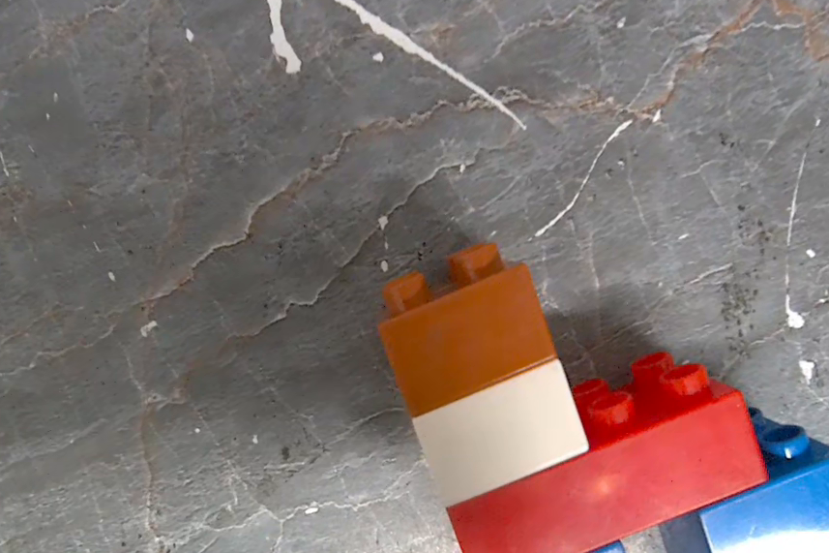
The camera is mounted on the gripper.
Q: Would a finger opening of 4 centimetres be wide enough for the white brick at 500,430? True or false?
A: True
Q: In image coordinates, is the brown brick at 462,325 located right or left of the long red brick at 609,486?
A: Left
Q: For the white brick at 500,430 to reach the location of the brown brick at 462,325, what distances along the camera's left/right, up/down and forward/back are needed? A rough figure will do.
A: Left by 1 centimetre, up by 2 centimetres, back by 0 centimetres
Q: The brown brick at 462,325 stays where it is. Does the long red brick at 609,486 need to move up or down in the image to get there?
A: Up
